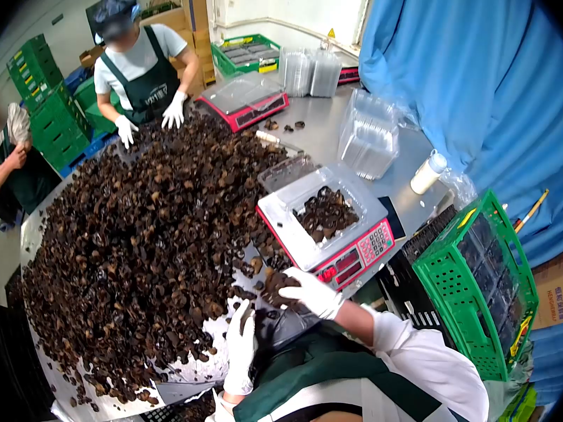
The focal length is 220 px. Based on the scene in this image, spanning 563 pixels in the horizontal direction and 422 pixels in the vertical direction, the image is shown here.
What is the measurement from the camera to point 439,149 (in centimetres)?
90.1

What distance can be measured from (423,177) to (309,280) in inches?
23.96

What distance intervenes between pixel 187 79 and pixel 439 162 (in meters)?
1.104

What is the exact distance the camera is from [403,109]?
91.4cm

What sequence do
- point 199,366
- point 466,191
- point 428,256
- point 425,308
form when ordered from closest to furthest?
point 199,366
point 428,256
point 425,308
point 466,191

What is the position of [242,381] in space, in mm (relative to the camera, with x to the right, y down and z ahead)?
(-74, 328, 317)

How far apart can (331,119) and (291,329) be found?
100.8 centimetres

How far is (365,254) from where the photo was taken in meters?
0.555

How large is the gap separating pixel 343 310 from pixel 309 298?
0.234 feet

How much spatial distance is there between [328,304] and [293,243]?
193 millimetres

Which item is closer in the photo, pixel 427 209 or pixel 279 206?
pixel 279 206

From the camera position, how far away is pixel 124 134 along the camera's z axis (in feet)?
2.439

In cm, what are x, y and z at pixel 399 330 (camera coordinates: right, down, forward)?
(22.8, 22.7, 32.4)

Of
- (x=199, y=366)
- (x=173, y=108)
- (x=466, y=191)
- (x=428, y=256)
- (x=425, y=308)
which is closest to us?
(x=199, y=366)

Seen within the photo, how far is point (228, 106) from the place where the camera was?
2.435 ft

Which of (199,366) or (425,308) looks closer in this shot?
(199,366)

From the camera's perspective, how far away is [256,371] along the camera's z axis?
1.498 feet

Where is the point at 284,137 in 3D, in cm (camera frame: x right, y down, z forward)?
(1.1, -29.3, 83.5)

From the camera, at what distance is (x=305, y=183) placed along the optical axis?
559mm

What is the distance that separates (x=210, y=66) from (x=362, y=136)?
2.534 m

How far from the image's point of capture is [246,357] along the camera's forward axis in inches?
13.26

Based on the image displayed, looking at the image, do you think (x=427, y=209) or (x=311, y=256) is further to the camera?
(x=427, y=209)

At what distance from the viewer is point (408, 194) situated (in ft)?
2.384
